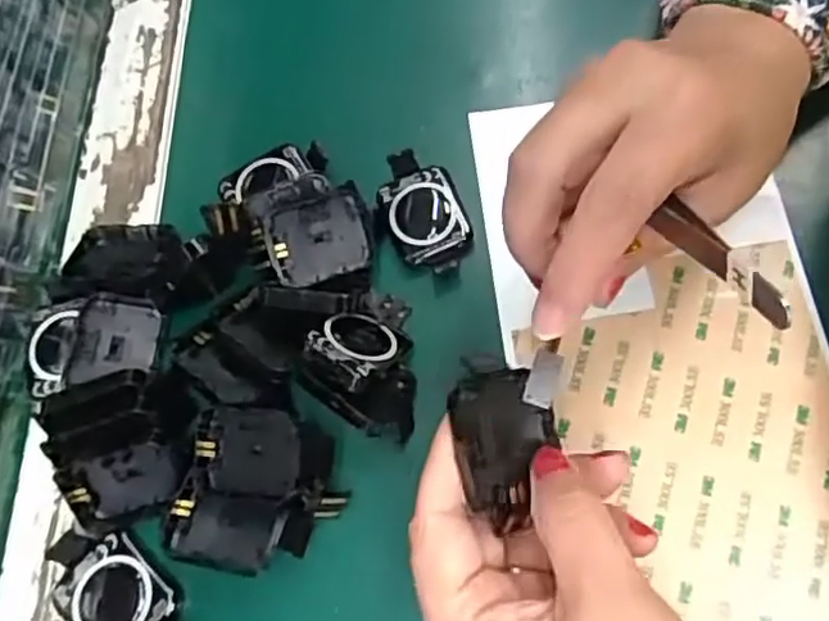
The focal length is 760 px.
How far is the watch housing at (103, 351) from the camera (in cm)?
30.4
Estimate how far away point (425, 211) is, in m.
0.32
